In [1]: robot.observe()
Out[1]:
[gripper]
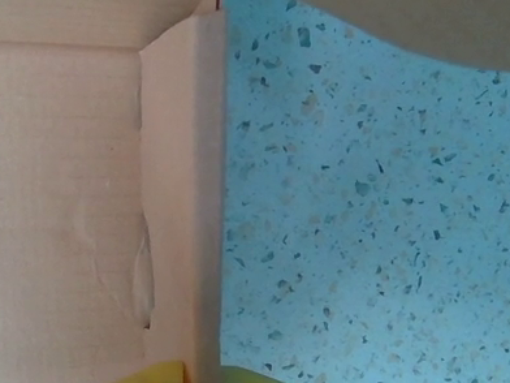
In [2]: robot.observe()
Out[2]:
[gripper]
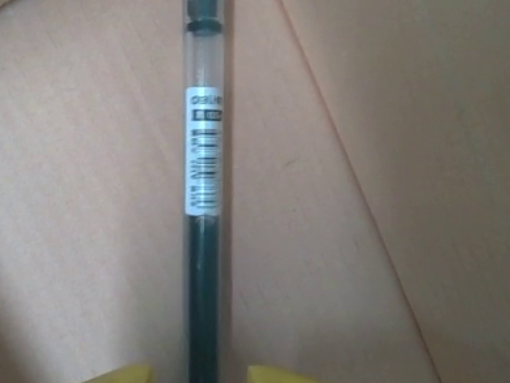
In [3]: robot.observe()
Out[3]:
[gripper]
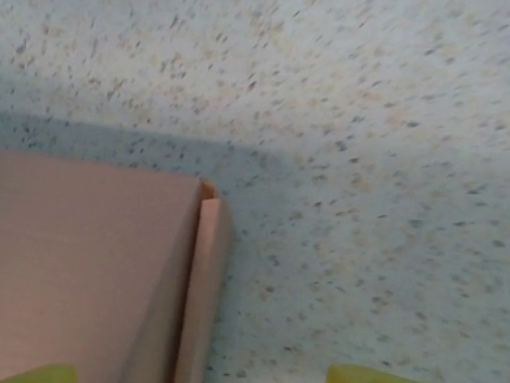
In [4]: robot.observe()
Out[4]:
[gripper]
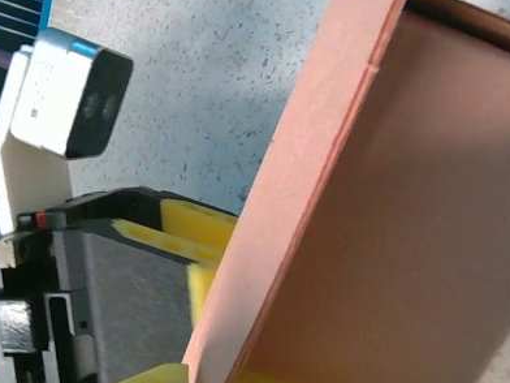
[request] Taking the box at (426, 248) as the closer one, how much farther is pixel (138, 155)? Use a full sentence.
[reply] From the viewpoint, pixel (138, 155) is farther than the box at (426, 248) by approximately 0.284 metres.
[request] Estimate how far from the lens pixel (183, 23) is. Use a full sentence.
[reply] Along the camera's viewing axis, pixel (183, 23) is 0.357 metres out.
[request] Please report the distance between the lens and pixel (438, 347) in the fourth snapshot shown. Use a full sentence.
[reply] The camera sees pixel (438, 347) in the fourth snapshot shown at a depth of 0.098 metres.
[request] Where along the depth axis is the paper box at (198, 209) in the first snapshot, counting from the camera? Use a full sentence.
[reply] The z-distance from the camera to the paper box at (198, 209) in the first snapshot is 0.076 metres.
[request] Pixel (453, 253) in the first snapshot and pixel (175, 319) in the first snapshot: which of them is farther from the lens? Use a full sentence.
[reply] Of pixel (453, 253) in the first snapshot and pixel (175, 319) in the first snapshot, the one sitting further away is pixel (453, 253) in the first snapshot.
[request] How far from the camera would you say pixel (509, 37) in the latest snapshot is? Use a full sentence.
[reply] Pixel (509, 37) in the latest snapshot is at a depth of 0.091 metres.
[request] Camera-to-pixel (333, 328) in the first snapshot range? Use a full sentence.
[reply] The range from the camera to pixel (333, 328) in the first snapshot is 0.135 metres.
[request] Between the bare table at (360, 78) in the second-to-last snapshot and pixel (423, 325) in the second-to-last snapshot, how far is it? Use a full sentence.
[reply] distance from pixel (423, 325) in the second-to-last snapshot to the bare table at (360, 78) in the second-to-last snapshot is roughly 0.097 metres
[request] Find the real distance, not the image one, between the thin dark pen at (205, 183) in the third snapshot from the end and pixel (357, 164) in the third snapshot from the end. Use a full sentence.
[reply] The direct distance between the thin dark pen at (205, 183) in the third snapshot from the end and pixel (357, 164) in the third snapshot from the end works out to 0.037 metres.
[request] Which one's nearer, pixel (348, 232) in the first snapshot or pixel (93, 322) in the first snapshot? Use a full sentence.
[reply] Between pixel (348, 232) in the first snapshot and pixel (93, 322) in the first snapshot, the one more in the foreground is pixel (93, 322) in the first snapshot.
